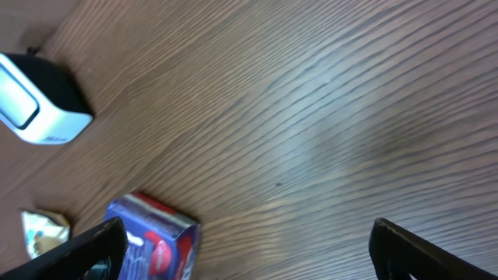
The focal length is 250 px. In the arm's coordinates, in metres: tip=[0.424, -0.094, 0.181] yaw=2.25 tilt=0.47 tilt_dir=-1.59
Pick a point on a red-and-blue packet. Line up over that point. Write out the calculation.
Red-and-blue packet: pixel (161, 230)
Where the gripper would land: (311, 150)
Gap right in the image: about -0.162 m
Gap up in the image: about -0.100 m
Image right, in the arm's axes = (cos(yaw), sin(yaw)) = (cos(2.25), sin(2.25)) = (-0.628, 0.778)
Image up, in the arm's axes = (-sin(yaw), cos(yaw)) = (-0.778, -0.628)
Move = gap right * image right + gap up * image up = -0.162 * (-0.628, 0.778) + (-0.100) * (-0.778, -0.628) = (0.180, -0.063) m
Target = tip + move = (0.424, -0.094) + (0.180, -0.063) = (0.604, -0.157) m
Length of the move = sqrt(0.180^2 + (-0.063)^2) = 0.191 m
Lined up before moving (within 0.02 m)? 0.191 >= 0.02, so no
